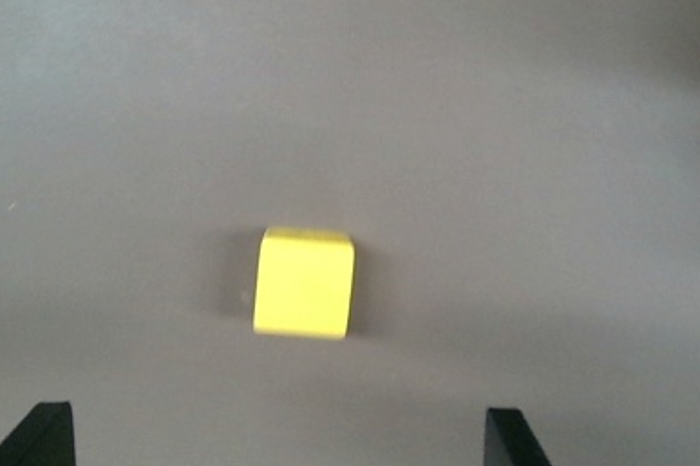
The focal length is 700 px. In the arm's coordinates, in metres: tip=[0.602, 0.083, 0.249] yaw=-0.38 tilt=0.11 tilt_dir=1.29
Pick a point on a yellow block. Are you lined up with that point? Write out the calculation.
Yellow block: at (304, 266)
Spot straight below the gripper: (312, 281)
Offset right in the picture ≈ -0.004 m
Offset up in the picture ≈ 0.008 m
Picture right, in the arm's axes = (cos(yaw), sin(yaw)) = (cos(-0.38), sin(-0.38)) = (0.929, -0.371)
Picture up, in the arm's axes = (-sin(yaw), cos(yaw)) = (0.371, 0.929)
Move = offset right × picture right + offset up × picture up = -0.004 × (0.929, -0.371) + 0.008 × (0.371, 0.929) = (-0.001, 0.009) m
Goal = tip + move = (0.602, 0.083) + (-0.001, 0.009) = (0.601, 0.092) m
Length of the move = √((-0.001)² + 0.009²) = 0.009 m
Lined up (within 0.02 m)? 0.009 < 0.02, so yes
